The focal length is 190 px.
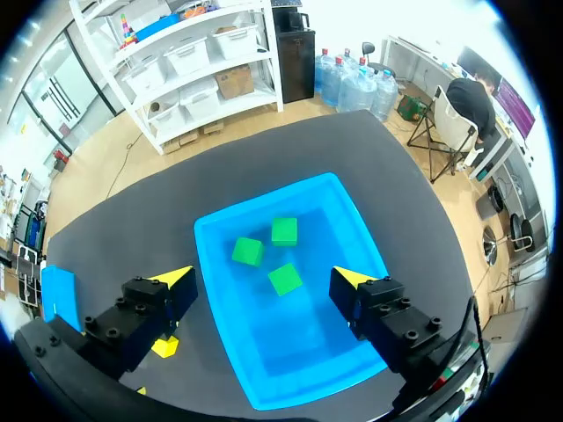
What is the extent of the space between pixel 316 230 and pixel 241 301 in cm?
13.7

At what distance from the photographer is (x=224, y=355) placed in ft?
0.601

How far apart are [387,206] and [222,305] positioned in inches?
10.58

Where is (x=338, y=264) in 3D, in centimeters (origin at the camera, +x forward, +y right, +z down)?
(22.2, 8.7, 7.6)

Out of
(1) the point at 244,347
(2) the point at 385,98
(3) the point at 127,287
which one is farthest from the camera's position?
(2) the point at 385,98

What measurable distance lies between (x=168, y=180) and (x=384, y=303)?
37.0cm

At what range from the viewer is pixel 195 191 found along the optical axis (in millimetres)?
301

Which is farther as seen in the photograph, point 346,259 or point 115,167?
point 115,167

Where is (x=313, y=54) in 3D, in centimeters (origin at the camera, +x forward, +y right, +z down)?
(108.4, 34.1, -120.4)

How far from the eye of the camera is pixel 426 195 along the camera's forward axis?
0.825 ft

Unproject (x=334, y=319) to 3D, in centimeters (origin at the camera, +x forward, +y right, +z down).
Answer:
(19.1, 8.0, 14.3)

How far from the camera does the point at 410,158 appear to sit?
0.944ft

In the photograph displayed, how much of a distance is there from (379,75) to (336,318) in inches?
61.56

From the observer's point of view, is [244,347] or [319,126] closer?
[244,347]

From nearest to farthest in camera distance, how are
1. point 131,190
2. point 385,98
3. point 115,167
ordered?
point 131,190 → point 385,98 → point 115,167

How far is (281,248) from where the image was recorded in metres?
0.240

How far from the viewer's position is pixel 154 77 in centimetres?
84.9

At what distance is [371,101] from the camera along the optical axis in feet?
3.610

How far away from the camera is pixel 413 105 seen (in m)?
1.164

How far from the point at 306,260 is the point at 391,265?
0.414 ft

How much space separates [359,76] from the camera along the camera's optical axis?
3.170 feet

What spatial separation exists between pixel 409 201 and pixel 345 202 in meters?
0.170

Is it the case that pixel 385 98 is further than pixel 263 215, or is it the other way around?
pixel 385 98
